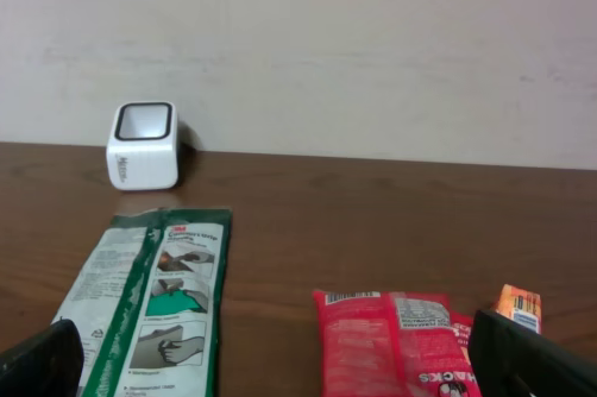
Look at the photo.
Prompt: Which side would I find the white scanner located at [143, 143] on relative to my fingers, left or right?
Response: left

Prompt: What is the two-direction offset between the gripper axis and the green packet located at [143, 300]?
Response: left 104 millimeters; down 131 millimeters

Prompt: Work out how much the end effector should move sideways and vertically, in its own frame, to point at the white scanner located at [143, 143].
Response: left 156 millimeters; down 53 millimeters

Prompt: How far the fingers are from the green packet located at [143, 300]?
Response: ~251 millimeters

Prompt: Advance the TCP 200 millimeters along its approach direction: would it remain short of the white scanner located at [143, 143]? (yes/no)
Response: yes

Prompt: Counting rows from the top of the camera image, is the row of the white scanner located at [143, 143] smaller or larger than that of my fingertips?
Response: smaller

